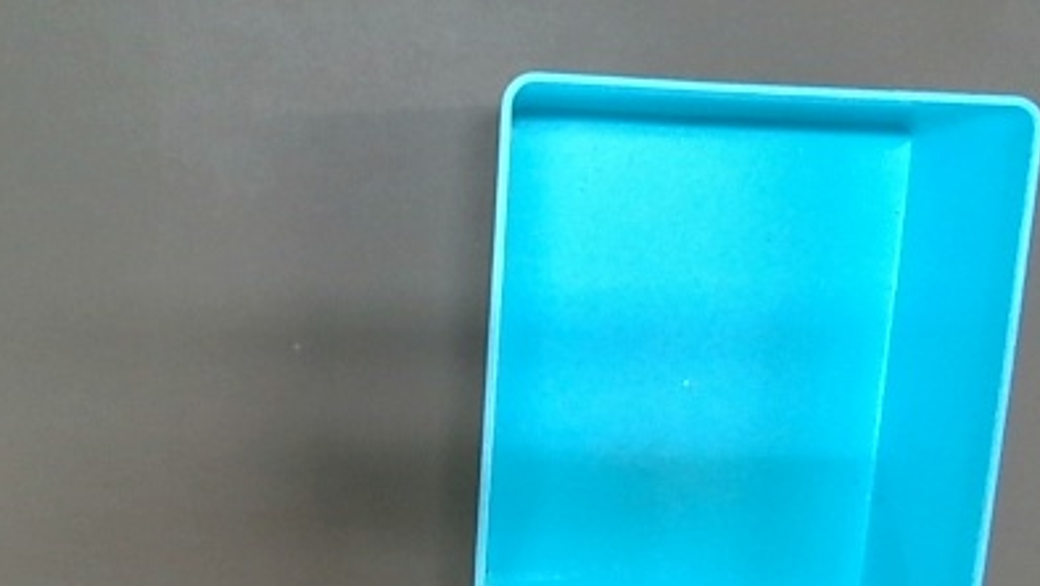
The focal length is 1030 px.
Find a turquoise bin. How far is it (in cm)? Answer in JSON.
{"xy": [761, 281], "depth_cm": 55.4}
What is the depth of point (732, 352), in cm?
56.1
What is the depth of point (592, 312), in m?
0.558
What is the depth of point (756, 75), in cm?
53.9
